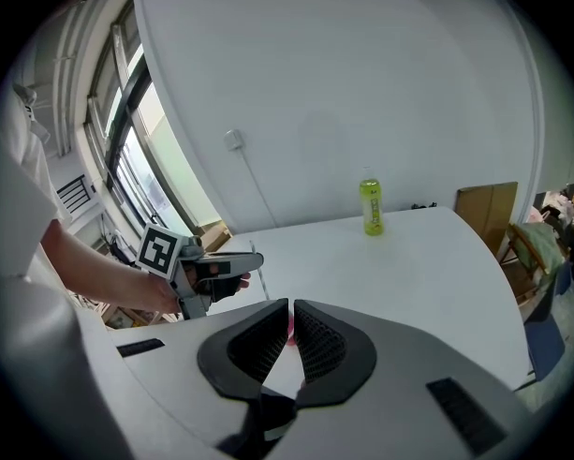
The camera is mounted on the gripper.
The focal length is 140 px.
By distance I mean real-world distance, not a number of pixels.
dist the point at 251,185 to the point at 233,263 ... 59.7 centimetres
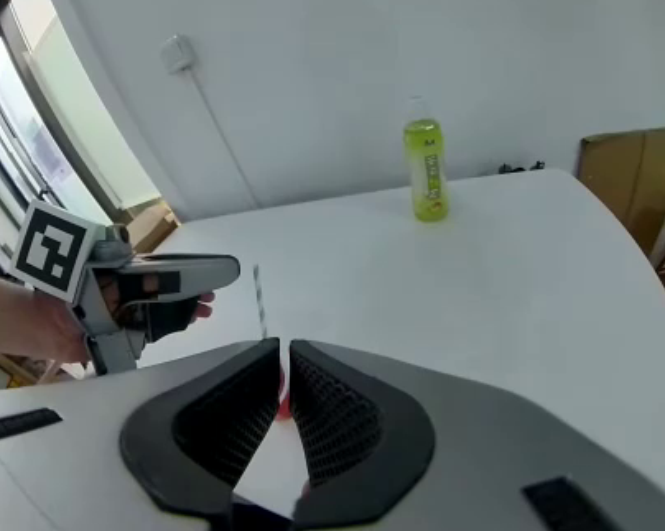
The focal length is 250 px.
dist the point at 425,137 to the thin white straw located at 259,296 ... 39.1 centimetres
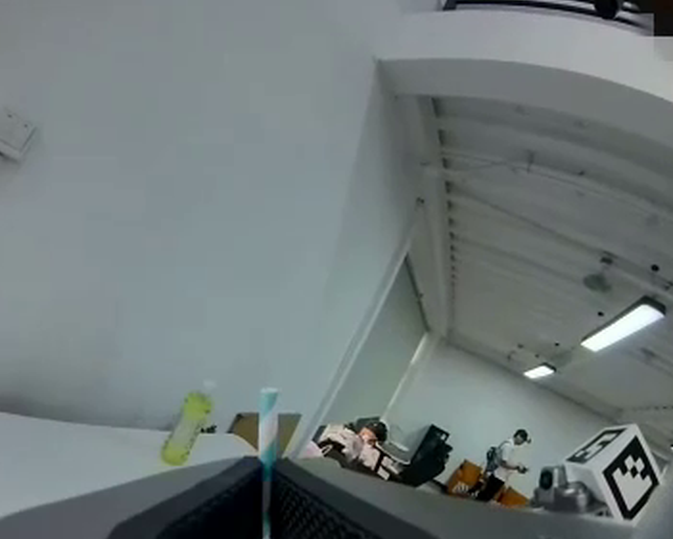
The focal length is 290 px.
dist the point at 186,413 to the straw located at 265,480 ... 53.1 centimetres
